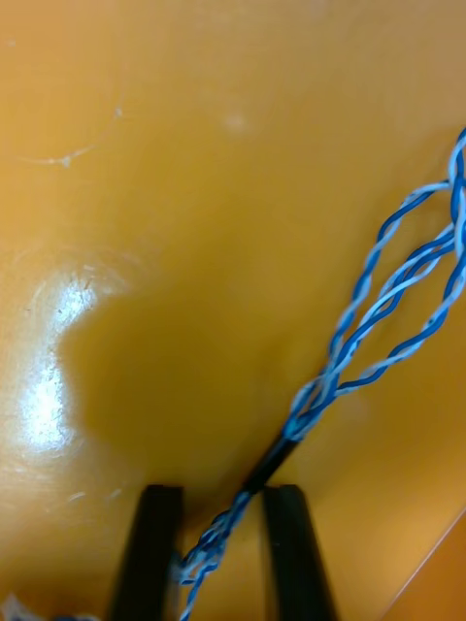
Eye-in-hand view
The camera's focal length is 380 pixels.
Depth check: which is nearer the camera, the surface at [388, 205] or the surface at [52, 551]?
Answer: surface at [388, 205]
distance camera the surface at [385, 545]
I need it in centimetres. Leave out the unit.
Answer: 11.0
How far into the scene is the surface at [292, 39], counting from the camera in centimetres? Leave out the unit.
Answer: 6.4
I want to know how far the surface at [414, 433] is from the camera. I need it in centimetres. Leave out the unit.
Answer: 9.6
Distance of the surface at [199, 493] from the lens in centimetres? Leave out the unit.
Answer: 9.9
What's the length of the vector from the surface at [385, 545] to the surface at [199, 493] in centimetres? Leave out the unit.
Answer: 5.8
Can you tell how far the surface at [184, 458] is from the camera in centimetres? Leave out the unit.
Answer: 9.5
